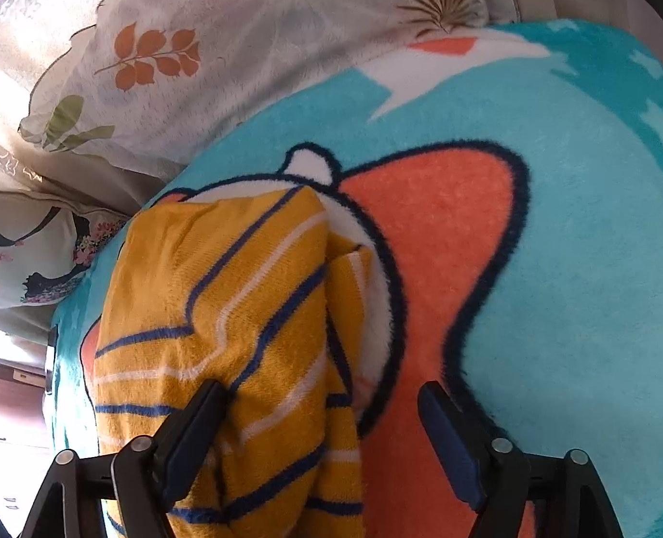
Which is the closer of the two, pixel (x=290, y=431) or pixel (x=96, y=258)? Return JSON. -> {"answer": "pixel (x=290, y=431)"}
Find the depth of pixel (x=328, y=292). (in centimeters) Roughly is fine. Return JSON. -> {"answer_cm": 13}
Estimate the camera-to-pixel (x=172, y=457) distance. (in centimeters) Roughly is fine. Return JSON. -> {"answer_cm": 6}
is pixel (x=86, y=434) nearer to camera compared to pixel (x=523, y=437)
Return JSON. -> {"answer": false}
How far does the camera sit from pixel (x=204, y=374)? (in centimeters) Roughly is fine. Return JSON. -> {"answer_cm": 11}
